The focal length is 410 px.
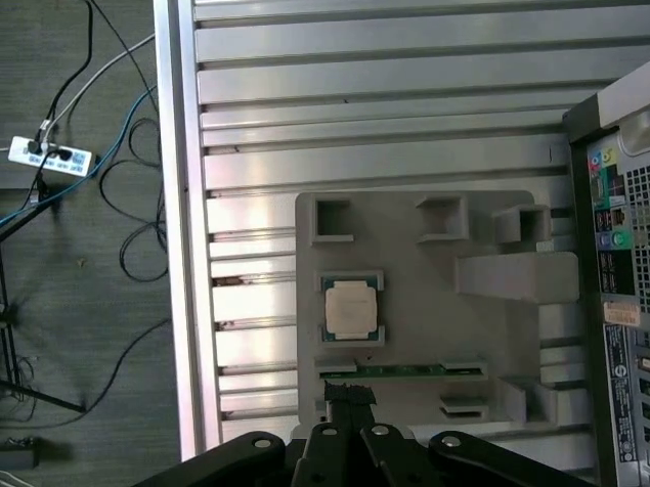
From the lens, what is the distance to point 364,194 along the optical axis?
36.4 cm

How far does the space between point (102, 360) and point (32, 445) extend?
0.301 m

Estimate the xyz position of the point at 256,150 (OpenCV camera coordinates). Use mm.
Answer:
(-63, -85, 373)

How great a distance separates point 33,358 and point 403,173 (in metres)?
1.274

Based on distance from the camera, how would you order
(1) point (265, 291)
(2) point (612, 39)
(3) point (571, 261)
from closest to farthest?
(3) point (571, 261), (1) point (265, 291), (2) point (612, 39)

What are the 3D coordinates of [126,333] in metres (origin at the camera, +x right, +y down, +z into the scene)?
(-0.578, 0.261, 1.166)

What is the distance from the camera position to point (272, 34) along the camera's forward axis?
1.234ft

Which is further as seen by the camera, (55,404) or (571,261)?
(55,404)

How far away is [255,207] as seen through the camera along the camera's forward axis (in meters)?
0.367

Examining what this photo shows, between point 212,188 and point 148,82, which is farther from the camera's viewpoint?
point 148,82

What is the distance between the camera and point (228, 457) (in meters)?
0.096

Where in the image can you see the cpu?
(352, 310)

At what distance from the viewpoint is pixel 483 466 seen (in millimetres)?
96

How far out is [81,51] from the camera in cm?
120.5

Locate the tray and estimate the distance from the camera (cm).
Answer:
(406, 273), 36.1 cm

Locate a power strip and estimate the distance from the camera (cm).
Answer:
[48,155], 115.7 cm

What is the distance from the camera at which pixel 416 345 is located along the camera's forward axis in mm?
358

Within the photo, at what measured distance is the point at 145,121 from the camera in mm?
1193

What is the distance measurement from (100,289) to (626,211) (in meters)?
1.243

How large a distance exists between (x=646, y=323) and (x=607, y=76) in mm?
233

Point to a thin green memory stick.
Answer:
(401, 370)
